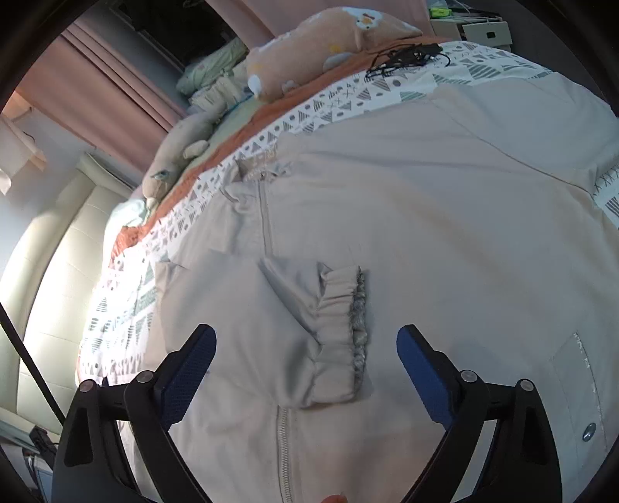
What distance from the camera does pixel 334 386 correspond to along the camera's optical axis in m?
0.18

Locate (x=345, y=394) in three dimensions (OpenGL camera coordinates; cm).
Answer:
(3.0, -10.7, -17.0)

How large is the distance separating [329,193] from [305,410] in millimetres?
252

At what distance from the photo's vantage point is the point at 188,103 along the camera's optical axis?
111.9cm

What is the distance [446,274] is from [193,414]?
334mm

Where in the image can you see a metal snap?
(588, 432)

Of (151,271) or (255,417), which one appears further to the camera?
(151,271)

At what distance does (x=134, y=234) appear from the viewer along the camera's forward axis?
87.0 cm

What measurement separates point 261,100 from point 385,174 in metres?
0.65

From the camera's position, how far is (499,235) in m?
0.16

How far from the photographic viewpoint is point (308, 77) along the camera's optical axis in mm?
603

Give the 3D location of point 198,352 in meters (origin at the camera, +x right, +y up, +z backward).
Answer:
(-0.048, -0.040, -0.091)

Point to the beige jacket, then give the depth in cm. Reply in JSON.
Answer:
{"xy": [405, 217], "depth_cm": 22.1}

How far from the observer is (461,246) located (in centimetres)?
17.5

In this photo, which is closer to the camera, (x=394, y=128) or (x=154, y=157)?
(x=394, y=128)

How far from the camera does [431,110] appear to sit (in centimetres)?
27.3

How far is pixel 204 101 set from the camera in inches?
42.29

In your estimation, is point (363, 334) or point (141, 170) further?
point (141, 170)

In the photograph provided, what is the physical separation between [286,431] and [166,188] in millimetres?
1074
